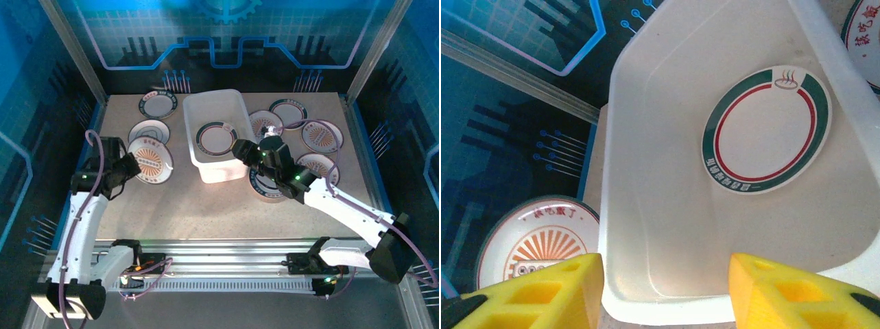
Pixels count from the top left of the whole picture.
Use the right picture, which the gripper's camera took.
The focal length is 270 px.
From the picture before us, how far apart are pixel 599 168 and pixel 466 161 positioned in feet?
0.999

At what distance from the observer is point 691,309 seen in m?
0.160

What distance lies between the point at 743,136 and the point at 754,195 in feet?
0.282

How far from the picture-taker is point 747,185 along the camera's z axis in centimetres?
34.6

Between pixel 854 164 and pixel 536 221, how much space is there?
1.300 ft

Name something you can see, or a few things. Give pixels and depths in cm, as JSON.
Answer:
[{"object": "plastic bin", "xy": [648, 192], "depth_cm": 31.4}]

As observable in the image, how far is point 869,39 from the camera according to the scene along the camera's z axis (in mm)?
296

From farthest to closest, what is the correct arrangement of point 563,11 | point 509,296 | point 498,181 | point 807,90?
1. point 498,181
2. point 563,11
3. point 807,90
4. point 509,296

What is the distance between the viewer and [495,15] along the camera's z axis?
57.1 centimetres

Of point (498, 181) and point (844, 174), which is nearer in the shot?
point (844, 174)

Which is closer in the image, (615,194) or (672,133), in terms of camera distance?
(615,194)

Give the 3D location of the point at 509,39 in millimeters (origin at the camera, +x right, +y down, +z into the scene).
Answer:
(-362, -302, 631)

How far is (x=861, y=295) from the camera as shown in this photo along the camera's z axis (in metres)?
0.061

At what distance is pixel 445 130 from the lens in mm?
601

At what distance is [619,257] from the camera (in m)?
0.253

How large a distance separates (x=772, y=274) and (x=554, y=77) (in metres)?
0.790

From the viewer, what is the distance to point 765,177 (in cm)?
33.4

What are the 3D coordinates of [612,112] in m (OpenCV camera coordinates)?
(-0.061, -0.068, 0.333)
